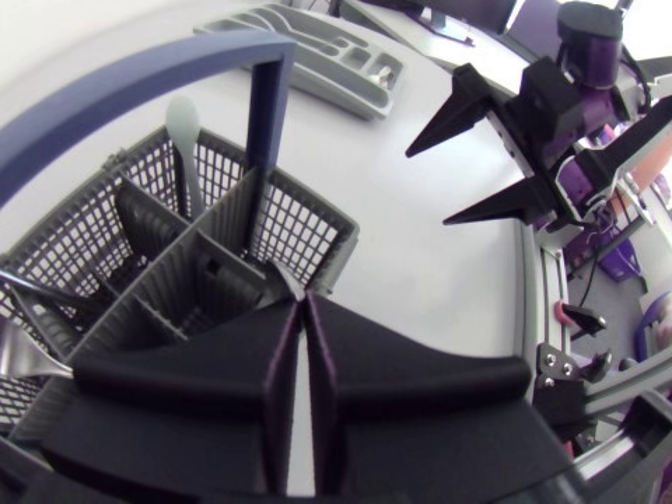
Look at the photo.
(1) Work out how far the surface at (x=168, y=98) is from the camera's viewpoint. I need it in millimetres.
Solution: 359 millimetres
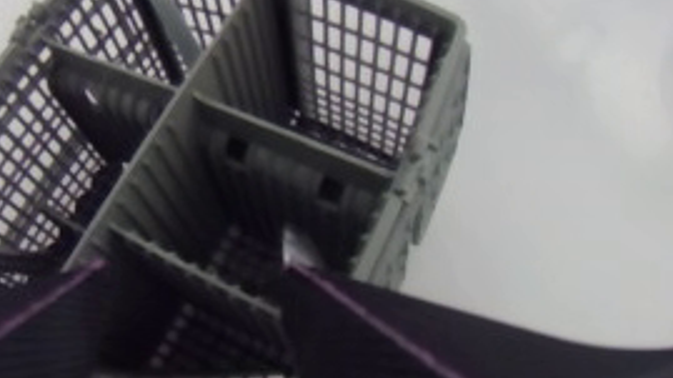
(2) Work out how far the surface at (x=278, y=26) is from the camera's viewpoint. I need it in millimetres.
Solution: 220 millimetres
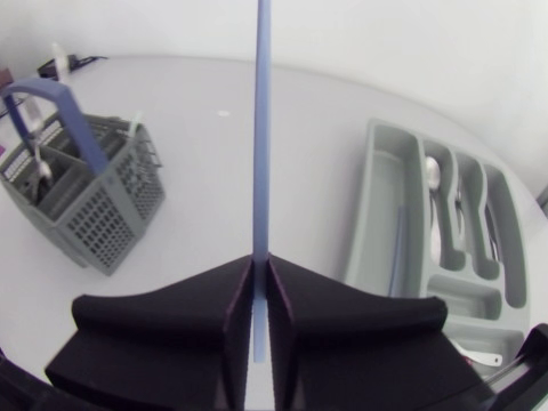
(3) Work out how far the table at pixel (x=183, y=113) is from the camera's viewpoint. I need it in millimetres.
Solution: 469 millimetres
